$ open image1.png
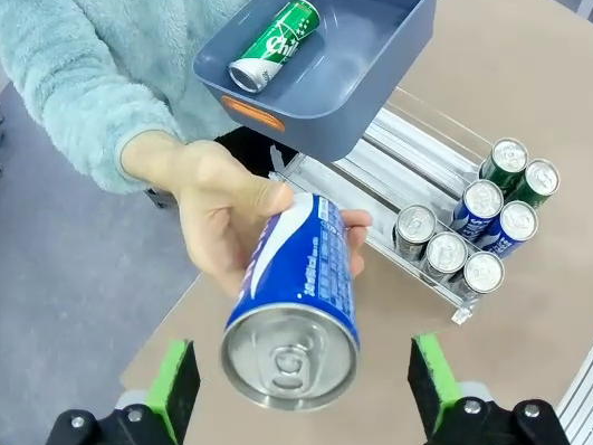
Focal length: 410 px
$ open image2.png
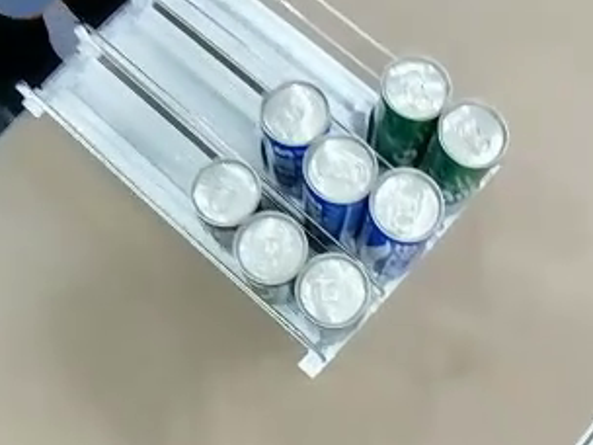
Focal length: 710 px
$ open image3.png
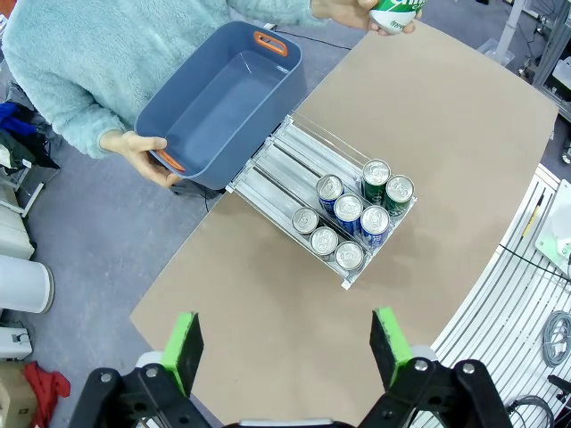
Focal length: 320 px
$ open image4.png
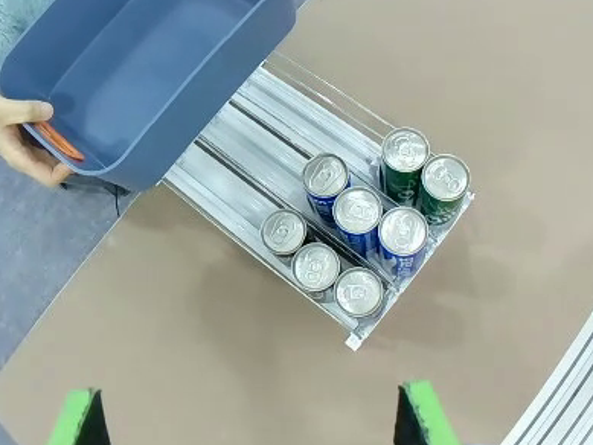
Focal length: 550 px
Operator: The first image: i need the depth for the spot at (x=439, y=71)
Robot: Looks like 69.0 centimetres.
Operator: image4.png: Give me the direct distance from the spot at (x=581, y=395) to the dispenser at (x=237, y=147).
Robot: Looks like 63.4 centimetres.
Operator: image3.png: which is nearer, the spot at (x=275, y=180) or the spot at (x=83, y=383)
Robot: The nearer one is the spot at (x=275, y=180).
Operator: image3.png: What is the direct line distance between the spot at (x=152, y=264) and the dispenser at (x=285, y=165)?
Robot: About 135.0 centimetres apart.
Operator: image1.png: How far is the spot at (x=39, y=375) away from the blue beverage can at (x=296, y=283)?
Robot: I'd say 201.1 centimetres.
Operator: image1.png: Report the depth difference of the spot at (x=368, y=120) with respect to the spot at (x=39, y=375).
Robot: Roughly -114.2 centimetres.
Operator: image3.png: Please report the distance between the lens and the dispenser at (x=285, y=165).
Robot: It's 76.1 centimetres away.
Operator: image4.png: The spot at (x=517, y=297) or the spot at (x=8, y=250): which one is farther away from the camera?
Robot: My answer is the spot at (x=8, y=250).
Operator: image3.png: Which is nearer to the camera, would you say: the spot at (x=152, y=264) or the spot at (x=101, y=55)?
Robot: the spot at (x=101, y=55)
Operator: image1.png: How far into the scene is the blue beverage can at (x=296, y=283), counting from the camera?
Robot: 15.8 centimetres from the camera.
